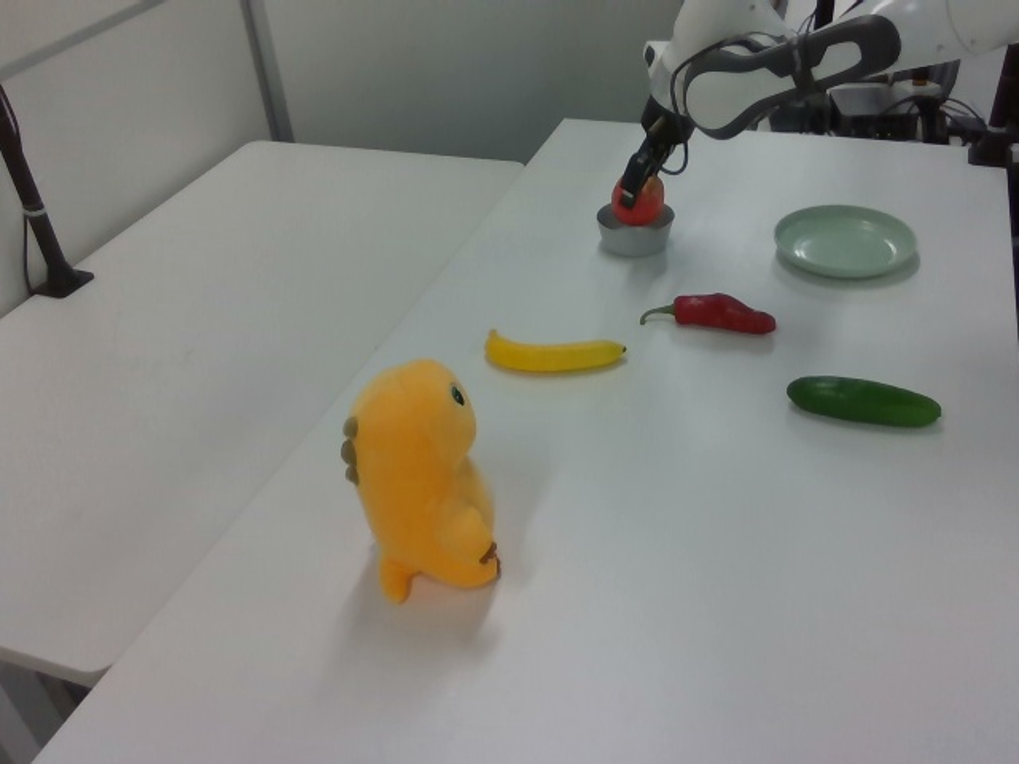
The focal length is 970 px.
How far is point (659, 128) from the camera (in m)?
1.310
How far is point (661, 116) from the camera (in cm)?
130.1
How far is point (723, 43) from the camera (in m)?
1.191
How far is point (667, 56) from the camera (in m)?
1.246
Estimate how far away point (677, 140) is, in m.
1.323
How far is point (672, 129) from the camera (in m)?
1.306
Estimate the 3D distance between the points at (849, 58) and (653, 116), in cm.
33.0
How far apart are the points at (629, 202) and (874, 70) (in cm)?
44.6
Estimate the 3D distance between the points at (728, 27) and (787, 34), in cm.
7.1
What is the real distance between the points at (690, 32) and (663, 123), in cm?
13.7
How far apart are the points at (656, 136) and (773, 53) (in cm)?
26.8
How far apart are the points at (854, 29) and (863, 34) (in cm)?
1.1
